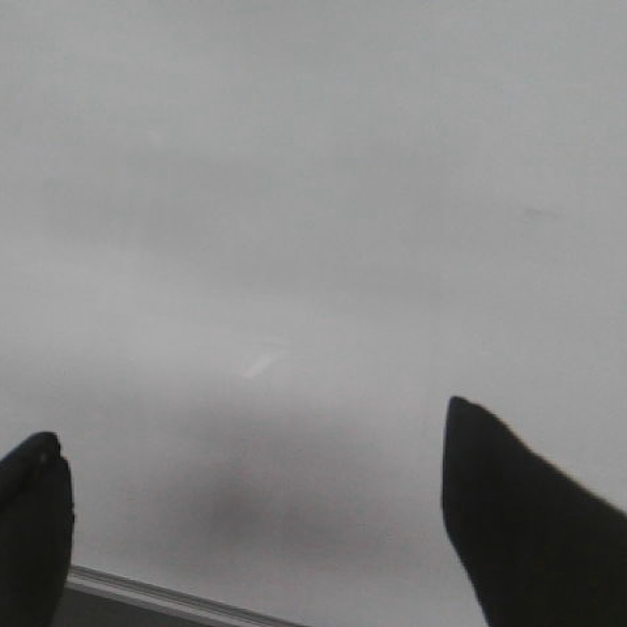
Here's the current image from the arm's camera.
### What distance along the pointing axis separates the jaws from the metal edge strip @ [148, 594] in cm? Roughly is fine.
approx. 18 cm

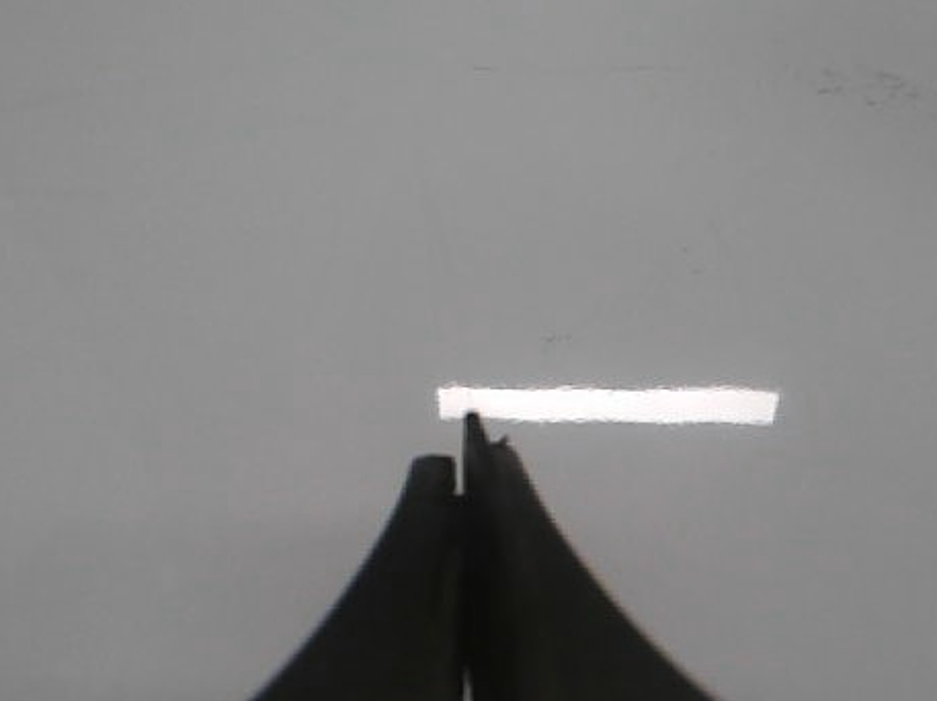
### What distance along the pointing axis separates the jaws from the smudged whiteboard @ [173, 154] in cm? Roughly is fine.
approx. 25 cm

